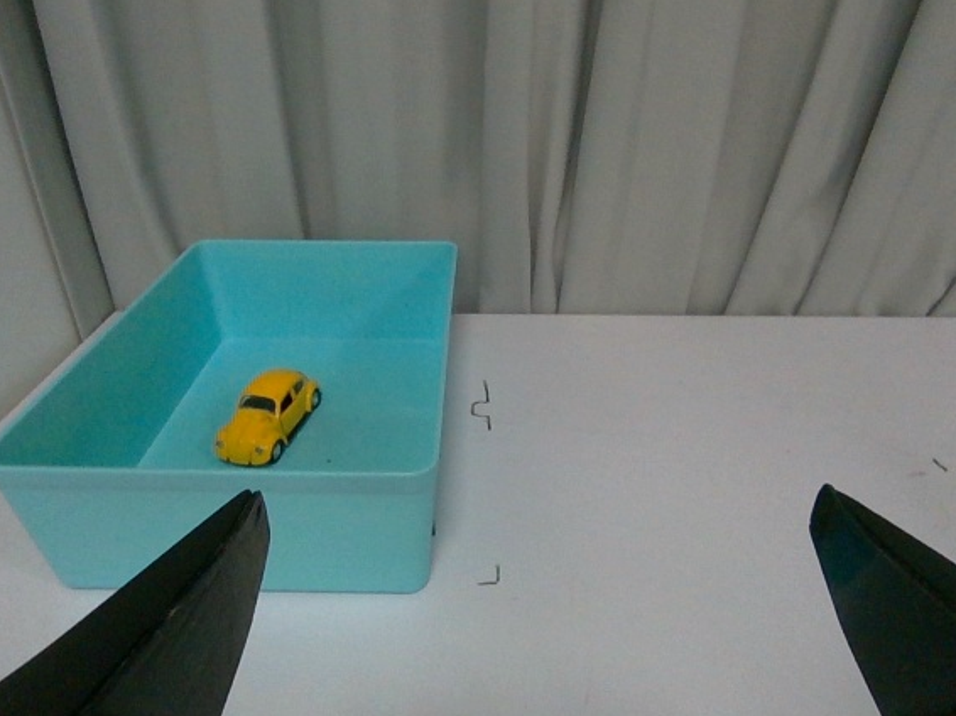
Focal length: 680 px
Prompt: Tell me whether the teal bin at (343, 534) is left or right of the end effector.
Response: Easy: left.

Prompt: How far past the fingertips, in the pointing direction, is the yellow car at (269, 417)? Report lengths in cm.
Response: Still 30.8 centimetres.

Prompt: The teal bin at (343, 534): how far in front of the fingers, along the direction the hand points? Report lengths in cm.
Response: About 18.5 centimetres along the axis.

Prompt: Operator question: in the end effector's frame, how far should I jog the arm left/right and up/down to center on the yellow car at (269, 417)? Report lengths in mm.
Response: The gripper should go 148 millimetres to the left and 204 millimetres down.

